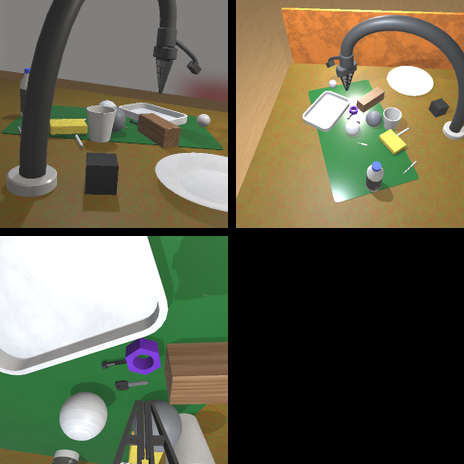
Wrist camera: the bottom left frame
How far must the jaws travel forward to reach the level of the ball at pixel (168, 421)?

5.7 cm

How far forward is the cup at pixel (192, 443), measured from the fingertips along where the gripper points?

5.1 cm

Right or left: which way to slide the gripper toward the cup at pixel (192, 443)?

right

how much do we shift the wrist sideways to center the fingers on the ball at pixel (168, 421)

right 3.7 cm

